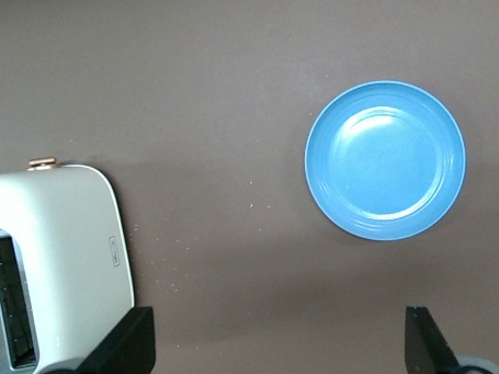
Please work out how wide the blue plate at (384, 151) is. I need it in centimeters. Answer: 19.8
